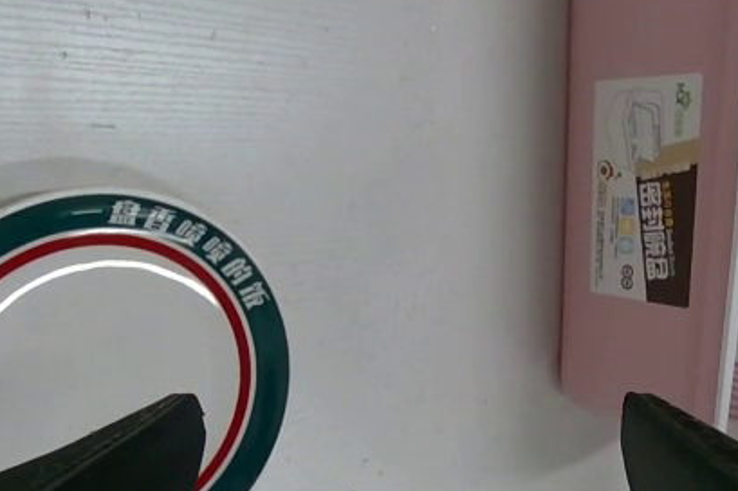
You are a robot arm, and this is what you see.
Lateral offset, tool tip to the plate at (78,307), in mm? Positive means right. -144
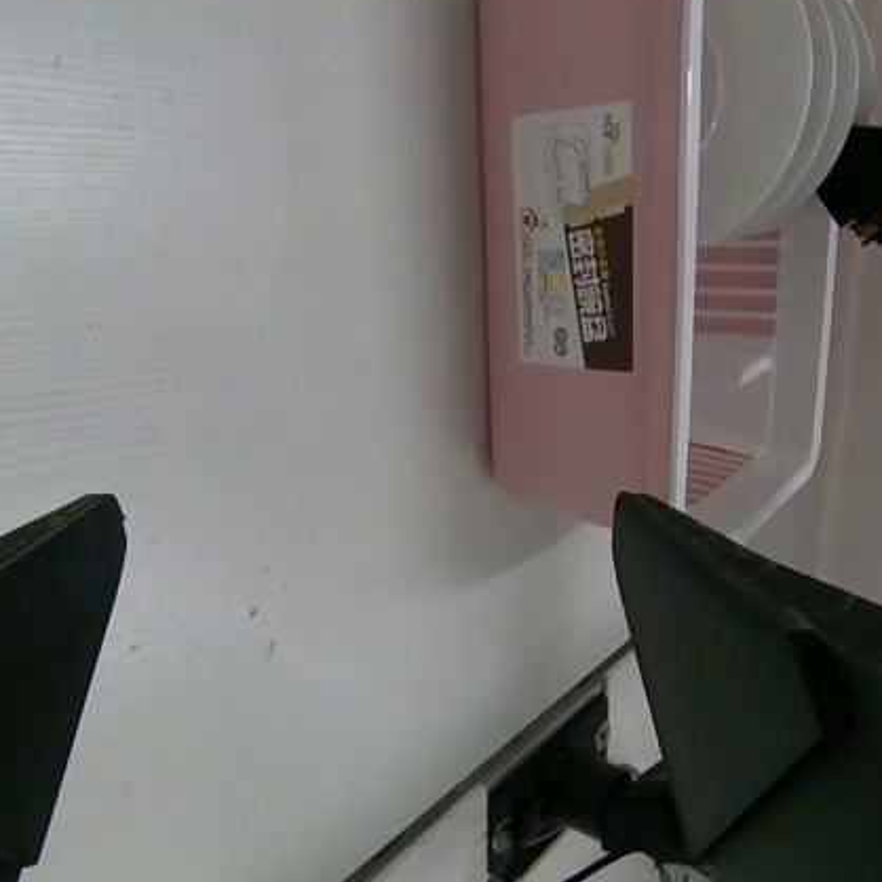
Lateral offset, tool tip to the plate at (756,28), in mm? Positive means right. 194
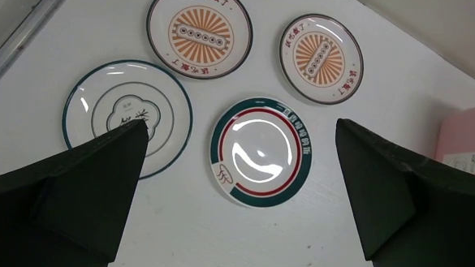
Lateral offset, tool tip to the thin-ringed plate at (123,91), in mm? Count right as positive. -188
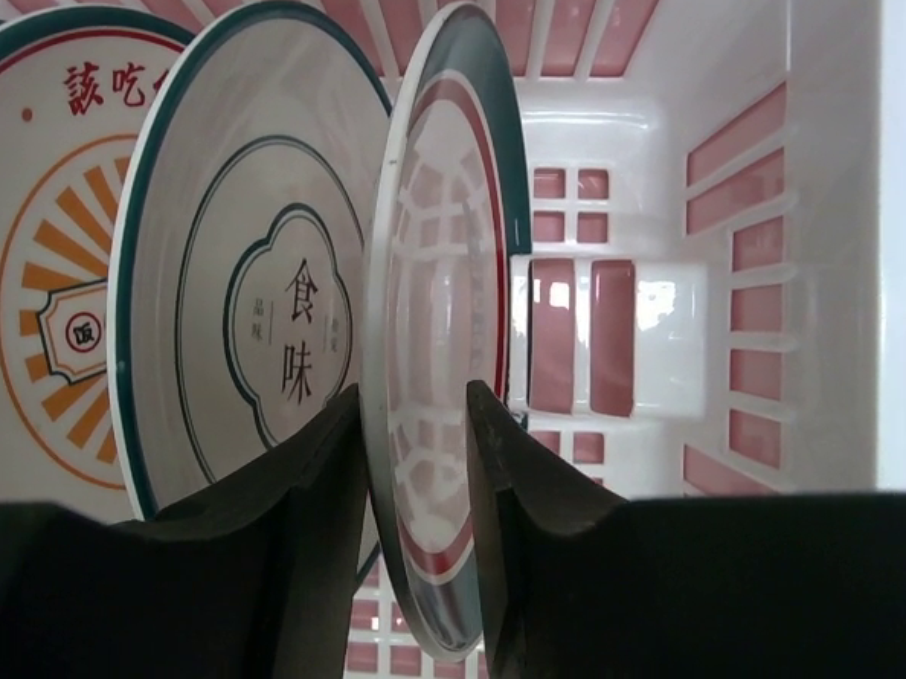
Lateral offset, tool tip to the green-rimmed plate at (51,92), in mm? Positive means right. -93
